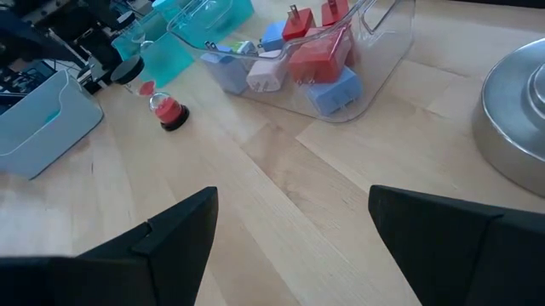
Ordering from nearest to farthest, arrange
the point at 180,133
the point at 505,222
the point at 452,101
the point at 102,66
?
the point at 505,222 → the point at 452,101 → the point at 180,133 → the point at 102,66

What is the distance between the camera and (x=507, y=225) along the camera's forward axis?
56 millimetres

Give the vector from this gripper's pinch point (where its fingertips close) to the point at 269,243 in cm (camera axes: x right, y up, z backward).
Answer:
(-1.2, -5.9, -12.2)

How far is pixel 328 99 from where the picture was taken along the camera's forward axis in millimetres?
272

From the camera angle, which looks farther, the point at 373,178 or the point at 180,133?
the point at 180,133

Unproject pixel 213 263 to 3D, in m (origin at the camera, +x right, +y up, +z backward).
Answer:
(-0.051, -0.099, -0.243)

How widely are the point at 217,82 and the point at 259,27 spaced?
0.509 ft

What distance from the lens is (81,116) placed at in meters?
0.499

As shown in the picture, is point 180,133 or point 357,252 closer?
point 357,252

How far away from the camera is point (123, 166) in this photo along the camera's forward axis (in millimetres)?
399

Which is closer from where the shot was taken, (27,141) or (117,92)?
(27,141)

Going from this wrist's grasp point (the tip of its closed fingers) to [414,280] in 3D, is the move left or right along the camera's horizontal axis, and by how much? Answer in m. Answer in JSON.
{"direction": "right", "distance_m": 0.032}

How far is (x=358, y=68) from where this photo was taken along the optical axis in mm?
293

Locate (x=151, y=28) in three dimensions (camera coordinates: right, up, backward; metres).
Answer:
(-0.234, 0.239, -0.535)

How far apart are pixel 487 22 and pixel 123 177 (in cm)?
46.3

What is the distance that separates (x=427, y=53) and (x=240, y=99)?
0.224 meters

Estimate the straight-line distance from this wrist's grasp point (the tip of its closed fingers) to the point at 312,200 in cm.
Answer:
13.3

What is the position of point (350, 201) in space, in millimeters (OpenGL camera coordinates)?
(64, -41, -223)

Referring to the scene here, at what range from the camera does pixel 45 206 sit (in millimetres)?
423

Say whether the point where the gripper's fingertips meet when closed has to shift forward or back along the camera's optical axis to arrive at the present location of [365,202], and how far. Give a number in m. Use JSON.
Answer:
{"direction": "forward", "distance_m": 0.108}

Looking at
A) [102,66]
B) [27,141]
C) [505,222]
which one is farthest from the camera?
[102,66]

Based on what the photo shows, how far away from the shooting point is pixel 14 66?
13.30 inches

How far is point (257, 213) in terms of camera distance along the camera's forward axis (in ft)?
0.832

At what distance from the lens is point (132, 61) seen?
1.133ft

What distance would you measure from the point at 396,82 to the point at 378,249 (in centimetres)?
17.0

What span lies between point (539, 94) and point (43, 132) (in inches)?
24.98

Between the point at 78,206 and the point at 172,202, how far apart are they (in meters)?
0.177
